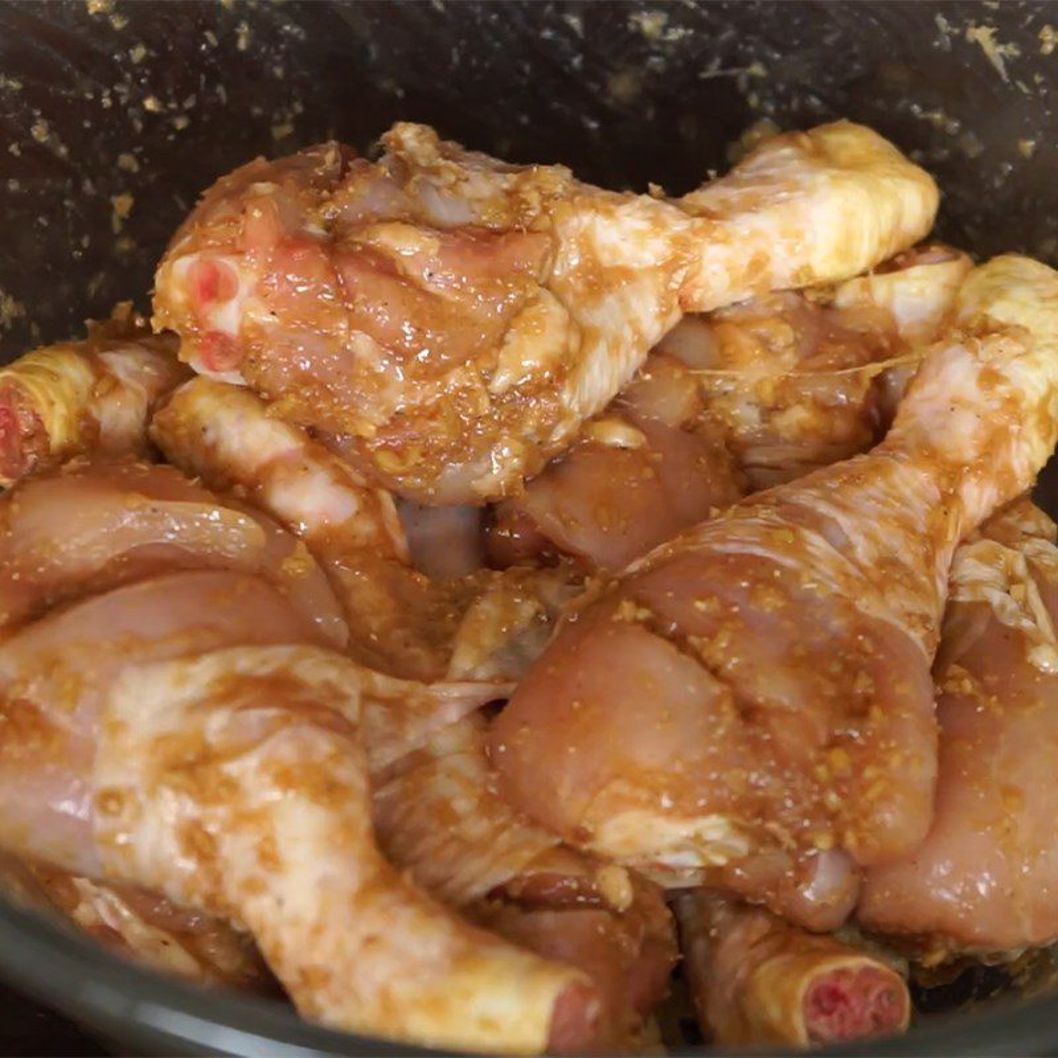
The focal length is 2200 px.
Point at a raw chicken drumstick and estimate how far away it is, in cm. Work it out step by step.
Position in the image: (497, 286)
Edges: (159, 323), (931, 217)
Apparent size = sqrt((931 - 159)^2 + (323 - 217)^2) = 779 px
True size ≈ 12.5 cm
Distance = focal length * true size / apparent size = 2200 * 12.5 / 779 = 35.3 cm
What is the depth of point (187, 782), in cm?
30.8
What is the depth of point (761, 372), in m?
0.386
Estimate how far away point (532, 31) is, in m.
0.437
